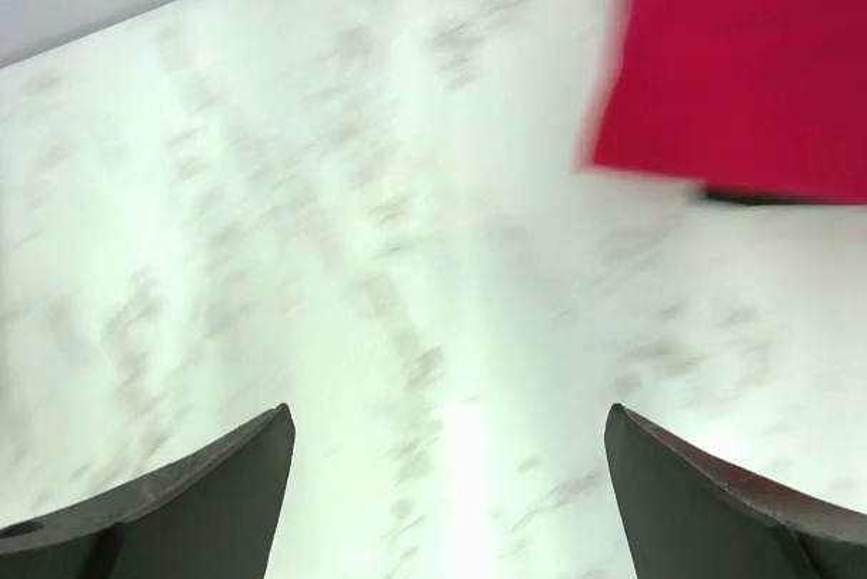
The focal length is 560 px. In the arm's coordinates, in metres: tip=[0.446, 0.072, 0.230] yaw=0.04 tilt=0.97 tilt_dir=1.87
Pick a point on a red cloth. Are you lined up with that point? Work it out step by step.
Red cloth: pixel (766, 96)
Where the gripper would land if lowered vertically: (573, 395)
Offset right in the image ≈ 0.109 m
Offset up in the image ≈ 0.160 m
Image right, in the arm's axes = (cos(yaw), sin(yaw)) = (cos(0.04), sin(0.04)) = (0.999, 0.040)
Image up, in the arm's axes = (-sin(yaw), cos(yaw)) = (-0.040, 0.999)
Move = offset right × image right + offset up × image up = 0.109 × (0.999, 0.040) + 0.160 × (-0.040, 0.999) = (0.102, 0.164) m
New position = tip + move = (0.446, 0.072) + (0.102, 0.164) = (0.548, 0.236) m
Length of the move = √(0.102² + 0.164²) = 0.193 m
Lined up (within 0.02 m)? 0.193 ≥ 0.02, so no
